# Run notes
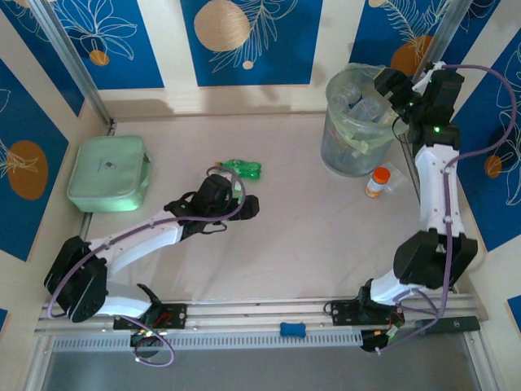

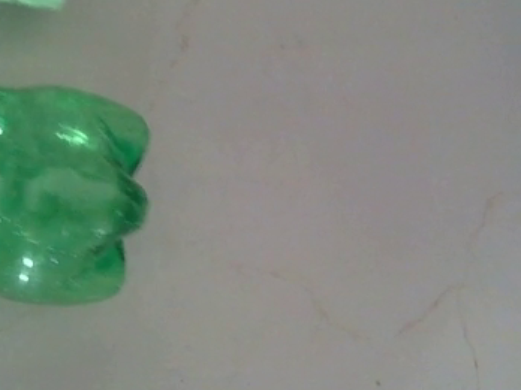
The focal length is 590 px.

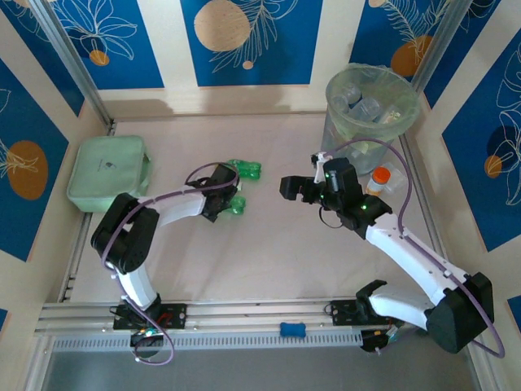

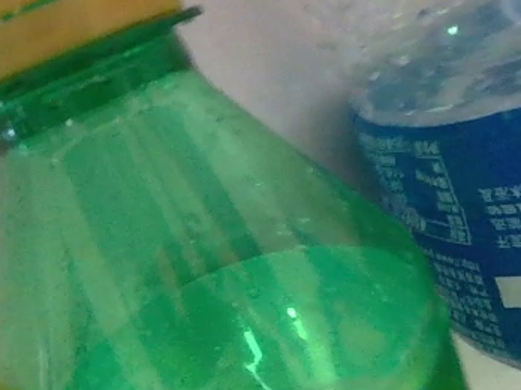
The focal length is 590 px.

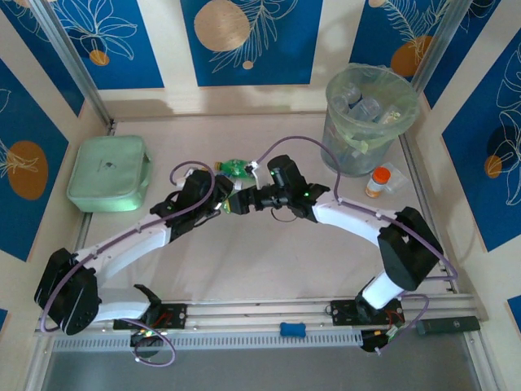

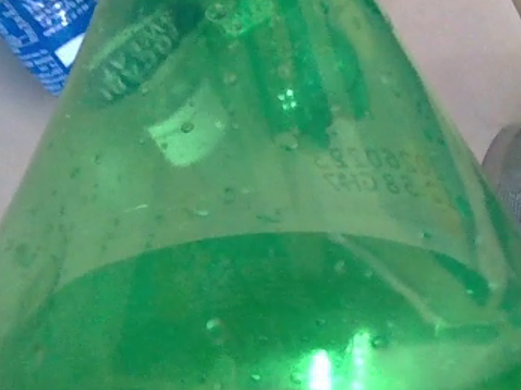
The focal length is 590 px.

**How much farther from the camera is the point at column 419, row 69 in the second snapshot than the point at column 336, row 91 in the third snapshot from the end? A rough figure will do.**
16 cm.

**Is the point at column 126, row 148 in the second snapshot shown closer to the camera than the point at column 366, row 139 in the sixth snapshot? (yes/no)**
No.

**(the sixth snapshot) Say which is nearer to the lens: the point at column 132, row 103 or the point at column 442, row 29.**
The point at column 132, row 103.

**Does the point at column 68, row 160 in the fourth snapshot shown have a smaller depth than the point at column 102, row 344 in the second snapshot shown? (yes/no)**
Yes.

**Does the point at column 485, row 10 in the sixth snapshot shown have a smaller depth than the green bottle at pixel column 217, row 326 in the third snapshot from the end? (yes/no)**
No.

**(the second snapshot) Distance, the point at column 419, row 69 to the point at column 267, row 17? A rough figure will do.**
8 cm.

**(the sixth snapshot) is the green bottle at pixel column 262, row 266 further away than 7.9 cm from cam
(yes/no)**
No.

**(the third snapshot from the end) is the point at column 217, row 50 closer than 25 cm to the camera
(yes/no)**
Yes.

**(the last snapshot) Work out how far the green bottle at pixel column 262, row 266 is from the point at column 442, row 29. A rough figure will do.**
44 cm.

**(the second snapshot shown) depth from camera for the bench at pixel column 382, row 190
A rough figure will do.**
26 cm.

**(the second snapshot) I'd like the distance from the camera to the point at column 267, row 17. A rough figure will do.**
25 cm.

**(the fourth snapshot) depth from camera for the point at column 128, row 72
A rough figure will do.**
6 cm.

